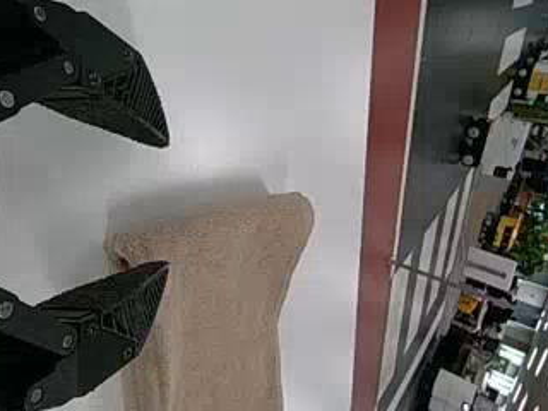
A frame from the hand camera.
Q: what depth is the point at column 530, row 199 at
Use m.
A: 11.657 metres.
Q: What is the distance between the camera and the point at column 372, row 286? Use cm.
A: 336.8 centimetres.
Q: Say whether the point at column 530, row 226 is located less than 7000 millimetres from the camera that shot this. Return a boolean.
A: False
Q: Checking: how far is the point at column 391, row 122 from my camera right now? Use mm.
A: 2658 millimetres.
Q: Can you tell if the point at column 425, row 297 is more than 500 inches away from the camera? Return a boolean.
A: False
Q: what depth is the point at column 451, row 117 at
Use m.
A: 4.001 metres.
